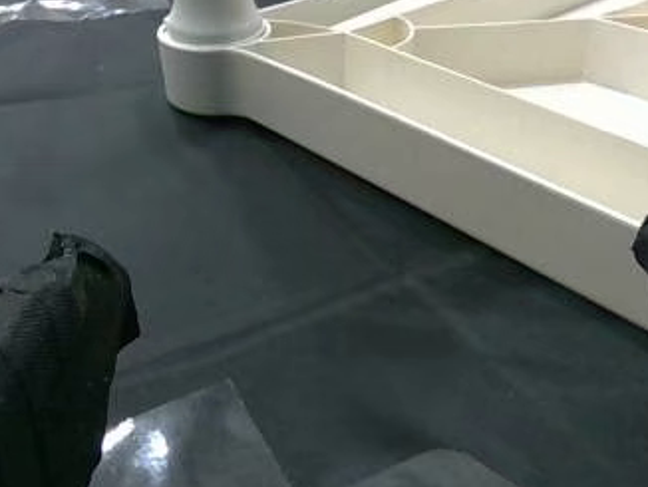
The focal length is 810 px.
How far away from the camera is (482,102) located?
13.53 inches

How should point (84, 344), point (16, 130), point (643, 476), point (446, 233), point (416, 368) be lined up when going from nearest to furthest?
1. point (84, 344)
2. point (643, 476)
3. point (416, 368)
4. point (446, 233)
5. point (16, 130)

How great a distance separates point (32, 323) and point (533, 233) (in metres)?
0.230

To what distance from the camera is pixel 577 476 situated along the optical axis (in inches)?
8.69

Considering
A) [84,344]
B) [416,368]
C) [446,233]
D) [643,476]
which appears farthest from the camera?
[446,233]

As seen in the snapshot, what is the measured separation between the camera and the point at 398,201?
33.4cm

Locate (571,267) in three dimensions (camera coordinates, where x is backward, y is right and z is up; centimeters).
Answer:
(-27.9, 8.5, -0.8)

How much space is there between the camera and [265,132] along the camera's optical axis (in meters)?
0.384

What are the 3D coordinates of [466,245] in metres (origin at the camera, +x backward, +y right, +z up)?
(-0.309, 0.054, 0.000)

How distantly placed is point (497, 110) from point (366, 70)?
77 millimetres

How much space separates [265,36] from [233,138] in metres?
0.054

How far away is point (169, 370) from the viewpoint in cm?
25.6

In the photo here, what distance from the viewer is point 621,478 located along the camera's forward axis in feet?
0.721

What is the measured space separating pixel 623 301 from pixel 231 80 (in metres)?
0.208

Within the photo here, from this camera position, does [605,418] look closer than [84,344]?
No

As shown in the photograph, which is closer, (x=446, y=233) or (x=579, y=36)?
(x=446, y=233)

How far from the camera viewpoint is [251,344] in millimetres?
266

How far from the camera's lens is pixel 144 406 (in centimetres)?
24.4

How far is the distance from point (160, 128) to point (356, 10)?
0.455 ft

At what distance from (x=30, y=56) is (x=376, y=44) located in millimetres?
203

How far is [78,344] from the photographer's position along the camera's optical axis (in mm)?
88

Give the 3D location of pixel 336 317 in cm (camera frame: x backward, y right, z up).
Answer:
(-27.6, 0.5, -2.4)

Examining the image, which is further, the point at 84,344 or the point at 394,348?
the point at 394,348
